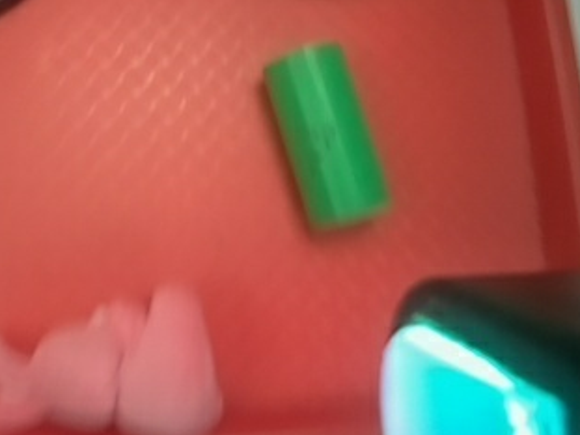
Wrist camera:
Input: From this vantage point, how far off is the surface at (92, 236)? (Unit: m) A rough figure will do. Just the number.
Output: 0.23
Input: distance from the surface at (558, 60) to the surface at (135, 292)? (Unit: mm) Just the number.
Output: 192
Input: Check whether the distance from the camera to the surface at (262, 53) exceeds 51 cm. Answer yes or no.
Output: no
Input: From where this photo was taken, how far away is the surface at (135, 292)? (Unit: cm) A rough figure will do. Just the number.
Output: 23
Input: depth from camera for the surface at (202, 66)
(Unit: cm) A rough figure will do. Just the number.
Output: 24
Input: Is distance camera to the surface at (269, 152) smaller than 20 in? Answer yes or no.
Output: yes
